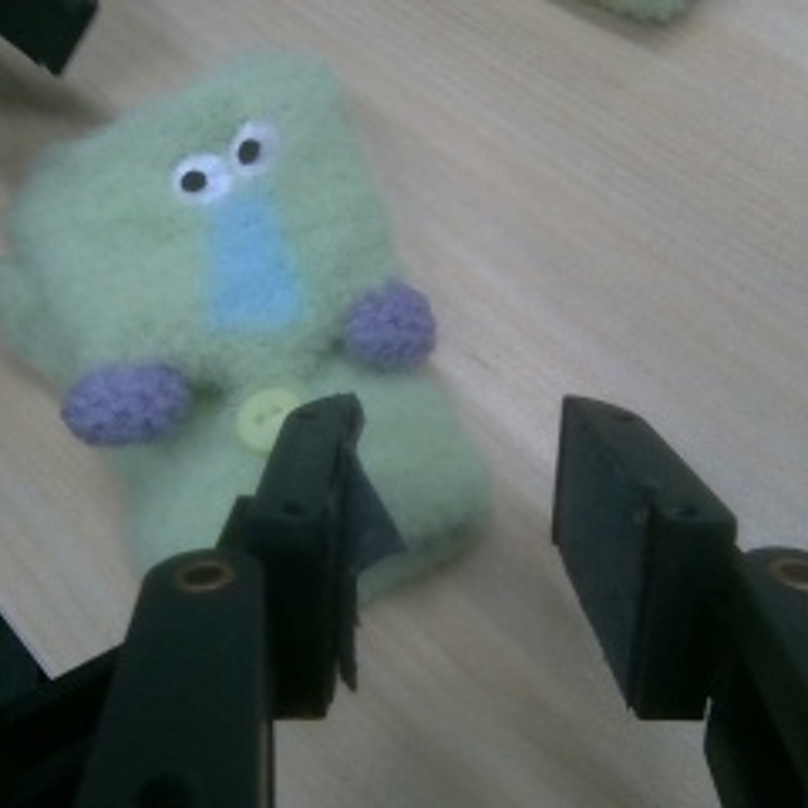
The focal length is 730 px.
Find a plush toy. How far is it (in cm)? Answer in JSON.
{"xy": [203, 297], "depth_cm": 13.0}
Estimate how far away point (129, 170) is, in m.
0.140
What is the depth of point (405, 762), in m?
0.118
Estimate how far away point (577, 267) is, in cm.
14.4
